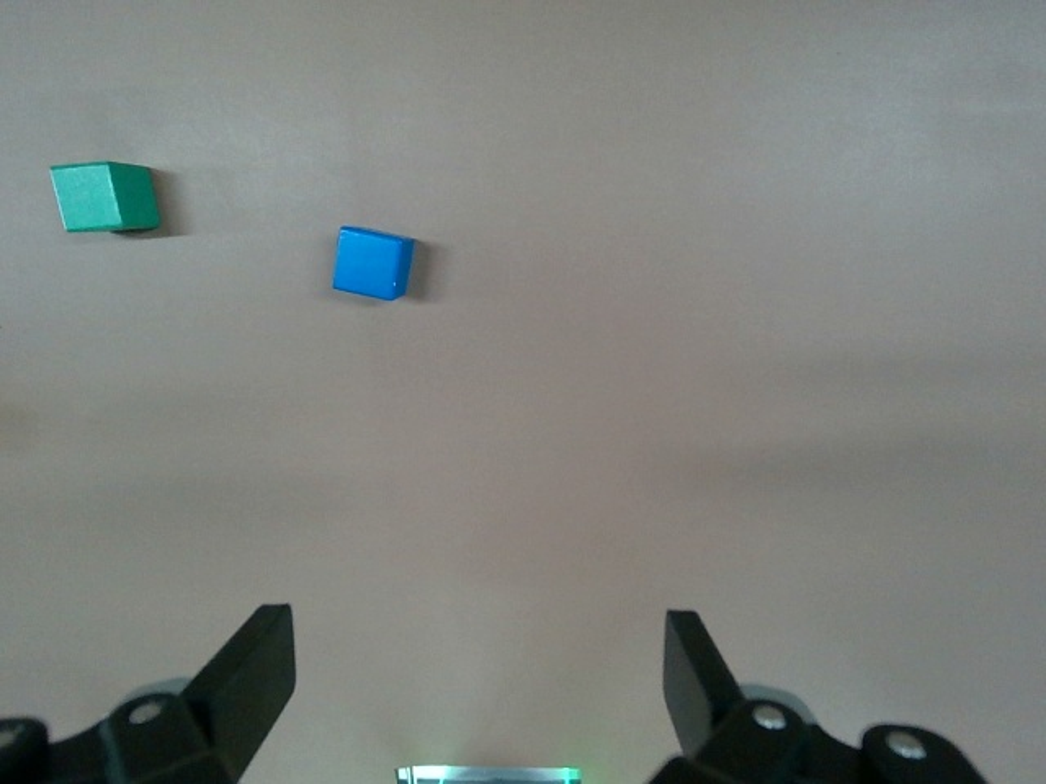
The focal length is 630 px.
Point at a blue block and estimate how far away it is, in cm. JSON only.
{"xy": [371, 260], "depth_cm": 49.3}
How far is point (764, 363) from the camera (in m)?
0.543
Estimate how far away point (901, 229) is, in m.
0.510
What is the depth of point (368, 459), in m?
0.584
